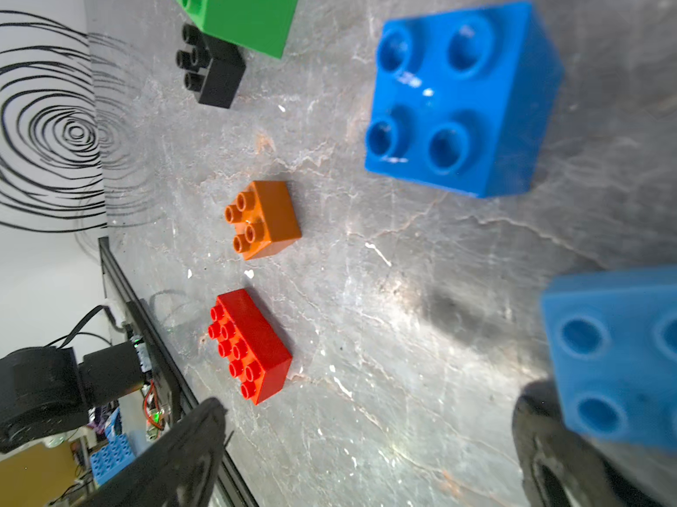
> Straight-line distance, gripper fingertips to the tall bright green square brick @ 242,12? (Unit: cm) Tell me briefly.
The tall bright green square brick @ 242,12 is located 15.7 centimetres from the end effector's fingertips.
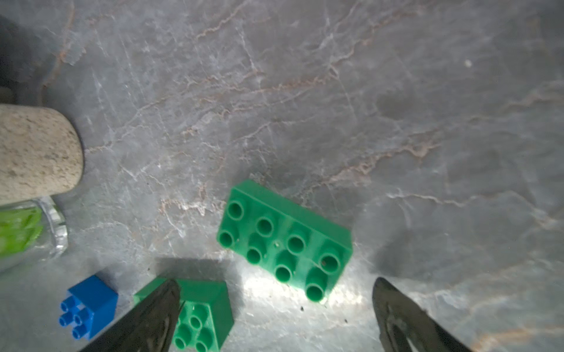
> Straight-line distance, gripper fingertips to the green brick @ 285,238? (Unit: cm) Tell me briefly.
The green brick @ 285,238 is located 2.2 centimetres from the end effector's fingertips.
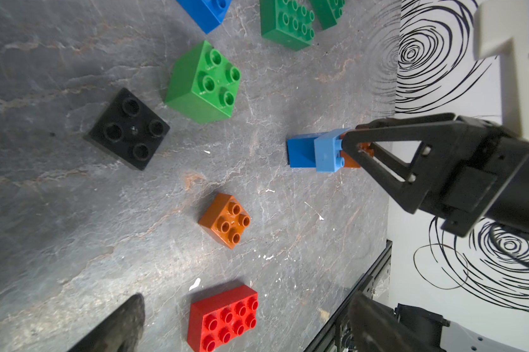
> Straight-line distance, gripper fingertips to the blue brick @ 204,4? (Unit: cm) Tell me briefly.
The blue brick @ 204,4 is located 17.3 centimetres from the end effector's fingertips.
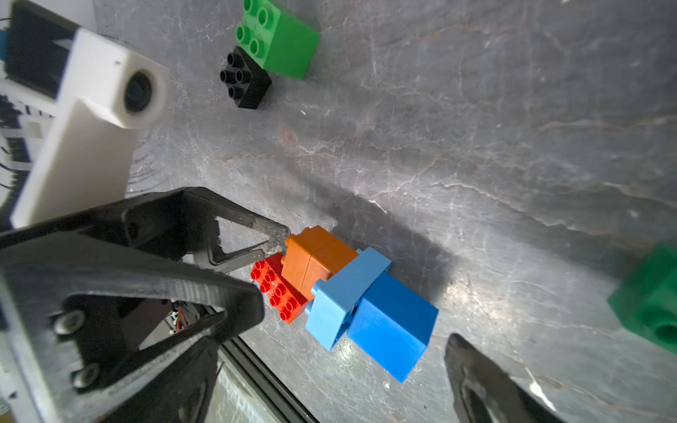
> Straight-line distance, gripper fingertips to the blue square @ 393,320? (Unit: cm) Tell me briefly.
The blue square @ 393,320 is located 4.3 centimetres from the end effector's fingertips.
